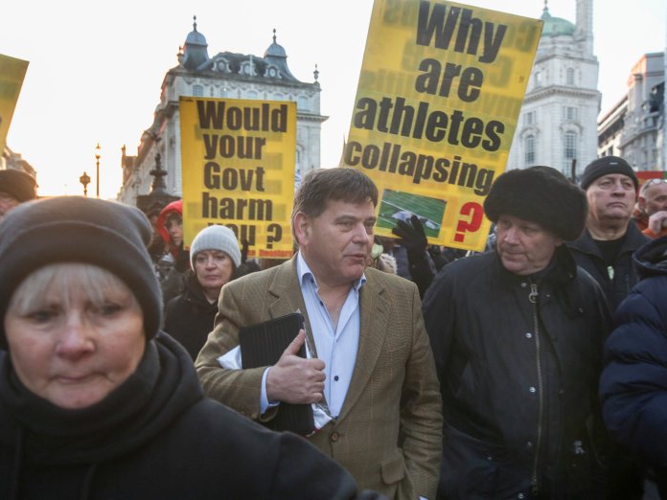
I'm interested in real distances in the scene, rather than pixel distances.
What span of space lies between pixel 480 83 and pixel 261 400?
3.15 metres

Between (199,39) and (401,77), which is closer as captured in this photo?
(401,77)

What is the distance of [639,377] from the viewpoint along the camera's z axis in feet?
8.41

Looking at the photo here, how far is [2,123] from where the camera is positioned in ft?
20.7

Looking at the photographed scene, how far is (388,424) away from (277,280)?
76 centimetres

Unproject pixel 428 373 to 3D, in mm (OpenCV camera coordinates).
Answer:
(418, 540, 3044)

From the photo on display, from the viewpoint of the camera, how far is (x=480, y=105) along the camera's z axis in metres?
4.83

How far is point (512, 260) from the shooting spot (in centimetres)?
323

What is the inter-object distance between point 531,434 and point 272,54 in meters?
77.1

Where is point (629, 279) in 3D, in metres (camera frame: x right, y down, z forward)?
(1.75, 0.17, 4.11)

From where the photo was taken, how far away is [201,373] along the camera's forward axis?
2.81m

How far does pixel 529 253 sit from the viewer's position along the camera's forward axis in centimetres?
321

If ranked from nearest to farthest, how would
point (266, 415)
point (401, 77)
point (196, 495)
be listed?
point (196, 495) < point (266, 415) < point (401, 77)

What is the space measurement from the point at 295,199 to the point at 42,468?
182 cm

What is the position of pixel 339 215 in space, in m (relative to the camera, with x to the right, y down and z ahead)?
(0.03, -0.14, 2.91)

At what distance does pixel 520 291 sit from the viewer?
10.5ft

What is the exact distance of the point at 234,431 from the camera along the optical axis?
5.19ft

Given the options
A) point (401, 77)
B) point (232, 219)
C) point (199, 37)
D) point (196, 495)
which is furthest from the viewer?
point (199, 37)

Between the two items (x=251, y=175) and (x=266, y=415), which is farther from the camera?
(x=251, y=175)

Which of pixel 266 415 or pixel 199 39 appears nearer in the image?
pixel 266 415

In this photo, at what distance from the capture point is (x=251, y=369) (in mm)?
2652

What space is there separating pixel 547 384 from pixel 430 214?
6.56 feet

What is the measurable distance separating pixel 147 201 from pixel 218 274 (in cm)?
1807
